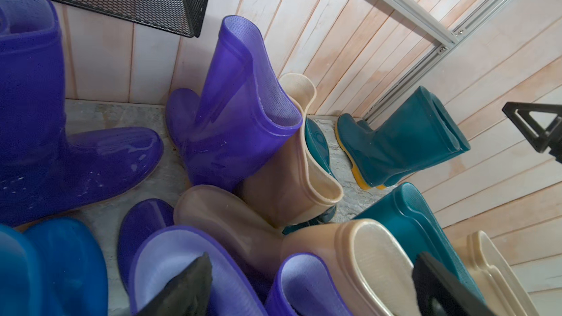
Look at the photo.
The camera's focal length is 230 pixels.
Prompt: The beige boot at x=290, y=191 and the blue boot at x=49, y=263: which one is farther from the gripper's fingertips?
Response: the blue boot

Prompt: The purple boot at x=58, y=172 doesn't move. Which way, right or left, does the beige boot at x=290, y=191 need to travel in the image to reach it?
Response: left

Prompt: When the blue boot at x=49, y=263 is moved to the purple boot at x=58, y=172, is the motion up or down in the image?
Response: up

